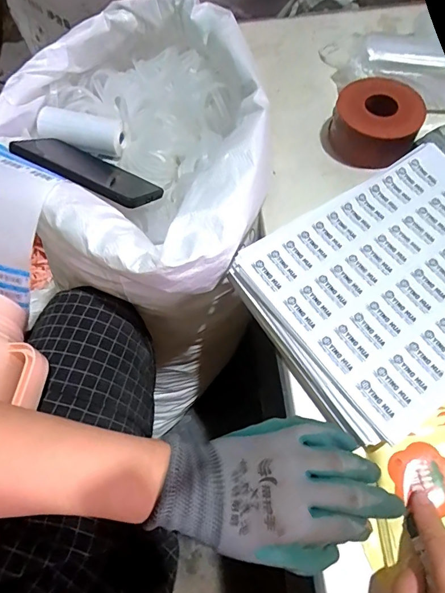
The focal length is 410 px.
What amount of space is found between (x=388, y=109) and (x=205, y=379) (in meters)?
0.526

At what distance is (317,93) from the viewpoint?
556mm

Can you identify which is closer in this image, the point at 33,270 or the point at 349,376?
the point at 349,376

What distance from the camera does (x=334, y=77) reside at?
563 millimetres

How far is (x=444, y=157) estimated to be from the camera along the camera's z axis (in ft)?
1.469

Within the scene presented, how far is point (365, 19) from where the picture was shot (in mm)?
611

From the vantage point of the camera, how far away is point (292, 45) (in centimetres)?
59.0

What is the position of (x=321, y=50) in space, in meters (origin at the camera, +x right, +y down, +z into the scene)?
(0.139, -0.345, 0.579)

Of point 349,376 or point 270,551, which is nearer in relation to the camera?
point 270,551

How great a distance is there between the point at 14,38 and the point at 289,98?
155.8 cm

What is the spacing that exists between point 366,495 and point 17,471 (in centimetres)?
24.4

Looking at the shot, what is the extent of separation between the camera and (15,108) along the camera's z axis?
0.490 m

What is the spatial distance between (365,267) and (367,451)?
166 millimetres

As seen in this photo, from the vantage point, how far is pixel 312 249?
402 millimetres

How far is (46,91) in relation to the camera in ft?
1.736

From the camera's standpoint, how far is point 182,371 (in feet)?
2.183

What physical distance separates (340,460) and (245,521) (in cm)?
8.4

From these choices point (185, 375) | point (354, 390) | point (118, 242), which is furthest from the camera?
point (185, 375)

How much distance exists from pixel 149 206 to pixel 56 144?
15.3 centimetres

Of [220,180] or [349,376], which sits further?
[220,180]

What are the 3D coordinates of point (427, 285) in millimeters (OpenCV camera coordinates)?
(189, -10, 381)

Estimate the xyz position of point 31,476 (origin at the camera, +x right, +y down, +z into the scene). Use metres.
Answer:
(-0.128, 0.120, 0.272)

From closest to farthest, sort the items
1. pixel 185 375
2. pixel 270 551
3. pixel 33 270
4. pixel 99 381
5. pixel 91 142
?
pixel 270 551, pixel 99 381, pixel 91 142, pixel 185 375, pixel 33 270
